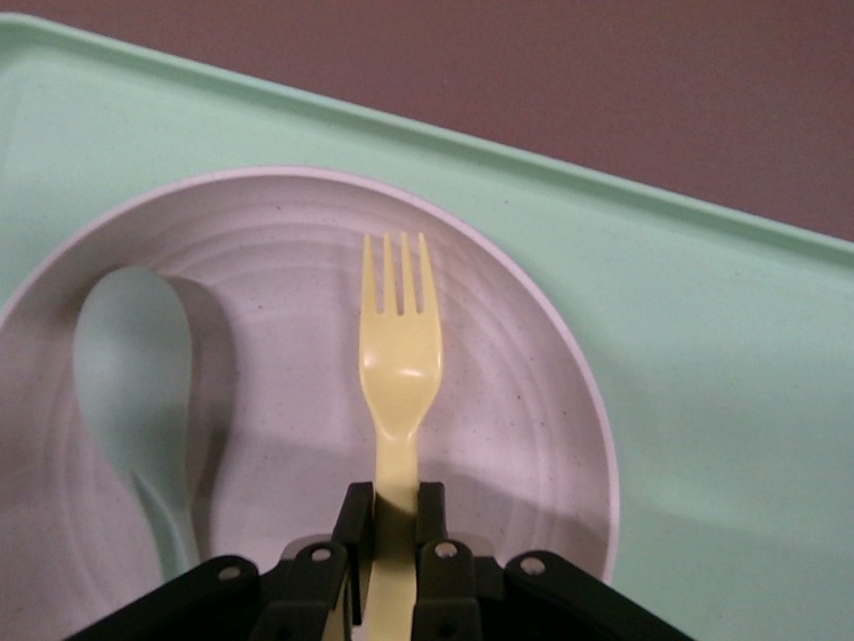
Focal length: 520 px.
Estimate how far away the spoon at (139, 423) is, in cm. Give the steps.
Actual span ≈ 2.8 cm
Opposite edges: (87, 425), (186, 422)
Span in pixels = √((186 − 87)² + (425 − 422)²) = 99 px
Distance from the camera = focal length × actual span ÷ span in pixels = 520 × 2.8 ÷ 99 = 14.7 cm
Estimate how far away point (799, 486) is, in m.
0.17
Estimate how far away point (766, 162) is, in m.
0.17
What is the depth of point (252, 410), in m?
0.17
